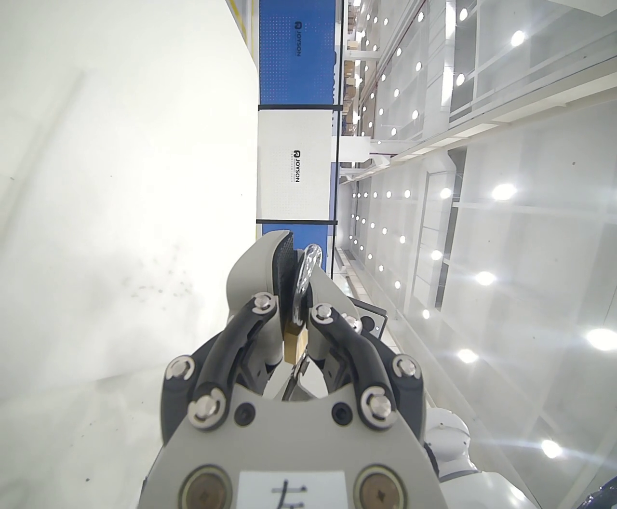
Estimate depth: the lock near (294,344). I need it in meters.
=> ~0.121 m
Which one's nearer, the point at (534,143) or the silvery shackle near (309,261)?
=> The silvery shackle near (309,261)
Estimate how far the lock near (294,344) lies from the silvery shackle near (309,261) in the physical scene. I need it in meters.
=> ~0.045 m
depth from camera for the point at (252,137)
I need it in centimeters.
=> ~56.3 cm
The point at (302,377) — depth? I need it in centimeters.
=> ~15.6 cm
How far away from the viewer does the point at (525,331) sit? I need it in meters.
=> ~3.255 m
